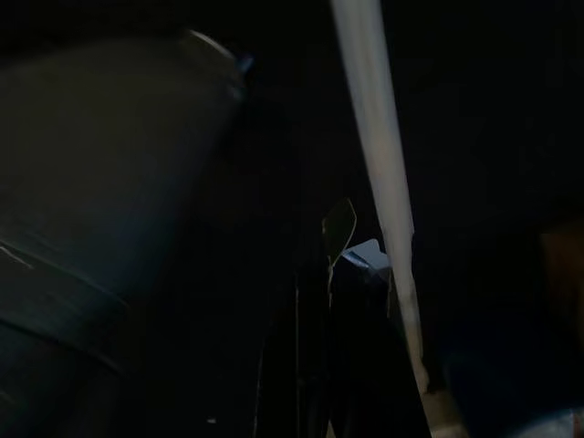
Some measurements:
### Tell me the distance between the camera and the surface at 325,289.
Close to 8.4 centimeters.

